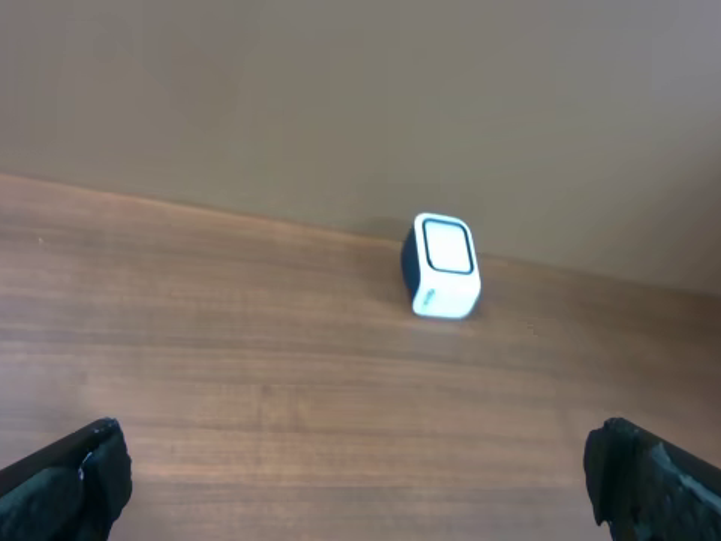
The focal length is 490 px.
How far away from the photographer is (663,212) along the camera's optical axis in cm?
78.2

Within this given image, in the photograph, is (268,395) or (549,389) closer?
(268,395)

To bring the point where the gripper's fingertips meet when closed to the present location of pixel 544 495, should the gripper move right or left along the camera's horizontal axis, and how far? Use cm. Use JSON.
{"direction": "right", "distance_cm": 19.1}

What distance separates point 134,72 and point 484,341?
533 mm

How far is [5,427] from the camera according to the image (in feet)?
1.316

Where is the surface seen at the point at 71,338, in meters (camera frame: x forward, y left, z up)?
(0.476, 0.283, -0.067)

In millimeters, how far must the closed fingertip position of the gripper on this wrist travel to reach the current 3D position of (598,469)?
47

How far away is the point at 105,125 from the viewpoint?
58.8 cm

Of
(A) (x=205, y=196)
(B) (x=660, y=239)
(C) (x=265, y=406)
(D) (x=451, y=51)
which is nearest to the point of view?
(C) (x=265, y=406)

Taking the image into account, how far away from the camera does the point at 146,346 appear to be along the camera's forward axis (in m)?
0.494

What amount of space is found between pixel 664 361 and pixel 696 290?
0.285 meters

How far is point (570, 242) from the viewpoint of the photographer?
809 mm

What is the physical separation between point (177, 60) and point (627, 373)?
0.705 metres

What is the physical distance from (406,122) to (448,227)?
14.9 centimetres

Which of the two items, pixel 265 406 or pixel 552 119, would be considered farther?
pixel 552 119

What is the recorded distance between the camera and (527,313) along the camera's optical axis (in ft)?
2.336

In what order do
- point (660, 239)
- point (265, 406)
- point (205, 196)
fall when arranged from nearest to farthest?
1. point (265, 406)
2. point (205, 196)
3. point (660, 239)

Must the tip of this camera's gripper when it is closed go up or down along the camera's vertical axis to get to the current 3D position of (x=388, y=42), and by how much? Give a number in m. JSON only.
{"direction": "up", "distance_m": 0.293}

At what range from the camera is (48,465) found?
0.240 feet

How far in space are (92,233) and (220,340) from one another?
0.705ft

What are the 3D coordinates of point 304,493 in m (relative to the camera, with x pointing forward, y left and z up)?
(0.433, 0.050, -0.198)

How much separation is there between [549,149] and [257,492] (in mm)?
564

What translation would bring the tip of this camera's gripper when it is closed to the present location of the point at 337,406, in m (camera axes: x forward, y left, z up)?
(0.413, 0.024, -0.108)

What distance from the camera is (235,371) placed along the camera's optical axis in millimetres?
503

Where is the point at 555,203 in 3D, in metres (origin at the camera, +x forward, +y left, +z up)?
(0.747, -0.300, 0.103)

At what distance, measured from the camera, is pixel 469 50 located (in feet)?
1.861

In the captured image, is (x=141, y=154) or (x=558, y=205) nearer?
(x=141, y=154)
